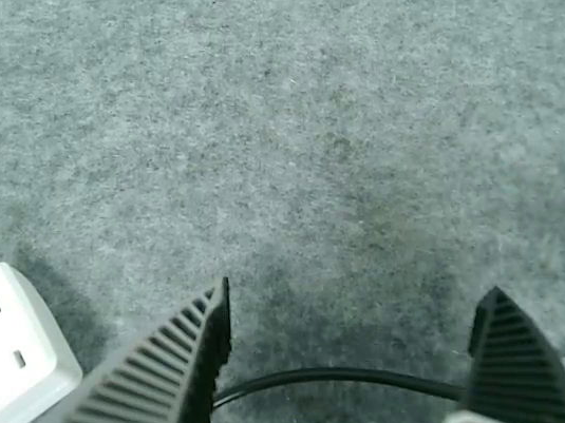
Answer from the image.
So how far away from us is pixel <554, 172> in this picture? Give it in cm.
The depth is 20.2 cm.
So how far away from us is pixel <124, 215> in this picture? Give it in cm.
The depth is 18.6 cm.
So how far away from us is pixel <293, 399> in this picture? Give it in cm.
The depth is 16.1 cm.
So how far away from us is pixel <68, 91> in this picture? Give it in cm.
The depth is 21.1 cm.
